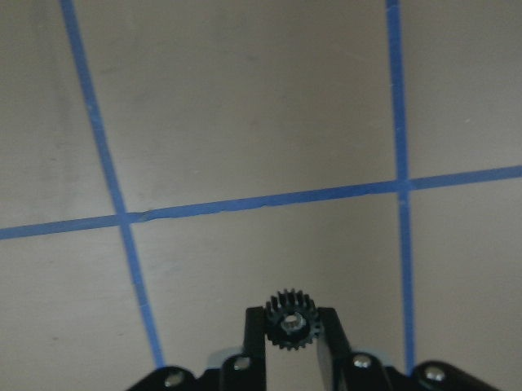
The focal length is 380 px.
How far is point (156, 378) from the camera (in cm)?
10.6
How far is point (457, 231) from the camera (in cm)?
32.7
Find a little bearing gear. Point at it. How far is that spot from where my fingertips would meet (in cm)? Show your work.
Where the fingertips would meet: at (290, 331), depth ≈ 16.0 cm
Little bearing gear: at (290, 311), depth ≈ 14.3 cm
Forward = object depth - fingertip depth = 14.3 - 16.0 = -1.7 cm
Right of the fingertips ≈ -0.1 cm
Down from the fingertips ≈ -1.4 cm
Distance = √(forward² + right² + down²) = √((-1.7)² + (-0.1)² + (-1.4)²) = 2.2 cm
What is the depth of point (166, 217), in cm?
32.5
